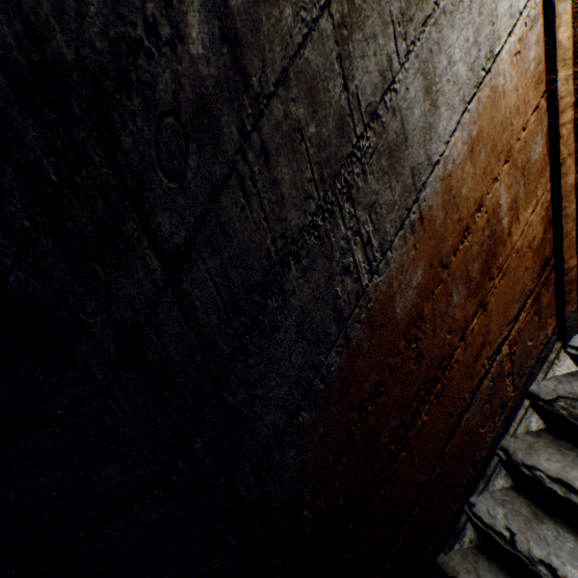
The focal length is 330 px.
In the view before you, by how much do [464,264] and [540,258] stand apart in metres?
0.46

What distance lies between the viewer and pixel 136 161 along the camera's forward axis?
0.67 metres

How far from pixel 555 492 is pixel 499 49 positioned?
1.67 metres

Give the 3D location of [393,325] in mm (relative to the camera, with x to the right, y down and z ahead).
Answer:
(354, 129, 1148)

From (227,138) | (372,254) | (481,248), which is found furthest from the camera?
(481,248)

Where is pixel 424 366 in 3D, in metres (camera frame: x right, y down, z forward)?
(0.50, 0.29, 1.26)

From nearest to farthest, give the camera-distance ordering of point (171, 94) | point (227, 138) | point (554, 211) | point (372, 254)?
point (171, 94) → point (227, 138) → point (372, 254) → point (554, 211)

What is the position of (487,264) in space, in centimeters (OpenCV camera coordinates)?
(75, -9, 130)

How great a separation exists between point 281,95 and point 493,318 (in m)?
1.18

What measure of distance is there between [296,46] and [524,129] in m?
0.94

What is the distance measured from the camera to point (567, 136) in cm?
130

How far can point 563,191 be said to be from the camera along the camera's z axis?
4.47 ft

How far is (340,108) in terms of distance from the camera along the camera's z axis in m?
0.91

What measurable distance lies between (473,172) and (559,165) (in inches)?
16.9

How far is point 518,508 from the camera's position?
4.83 ft

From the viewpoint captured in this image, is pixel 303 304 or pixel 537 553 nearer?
pixel 303 304

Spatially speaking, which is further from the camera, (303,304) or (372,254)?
(372,254)

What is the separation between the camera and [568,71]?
1.23 m

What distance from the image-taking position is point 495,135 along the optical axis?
1.19 m

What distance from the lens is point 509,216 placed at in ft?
4.29

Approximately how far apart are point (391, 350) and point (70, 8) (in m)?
1.15

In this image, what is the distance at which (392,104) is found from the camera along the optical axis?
0.98 m

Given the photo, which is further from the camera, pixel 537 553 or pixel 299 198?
pixel 537 553
